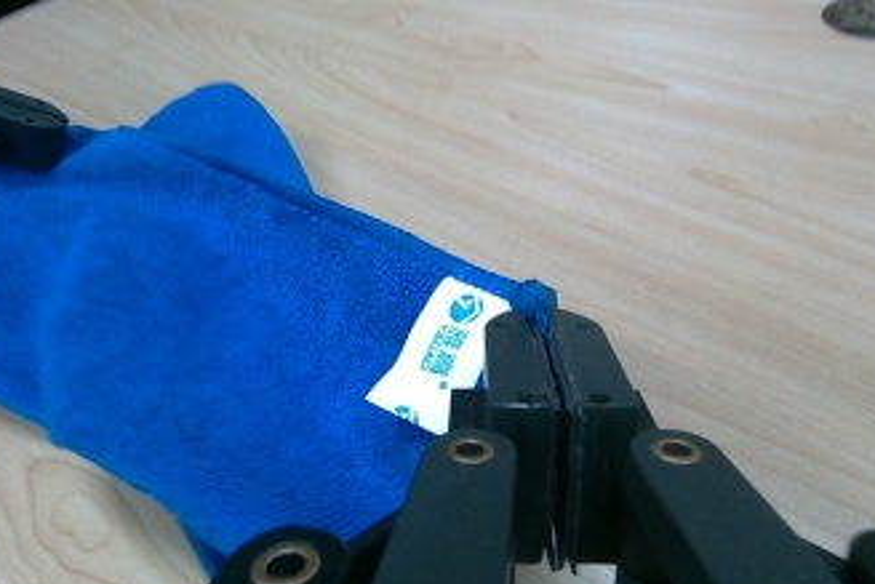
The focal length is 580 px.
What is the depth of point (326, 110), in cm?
29.8
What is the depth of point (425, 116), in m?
0.283
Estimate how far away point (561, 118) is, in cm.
26.7
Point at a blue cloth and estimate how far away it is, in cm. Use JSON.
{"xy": [172, 305], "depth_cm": 20.2}
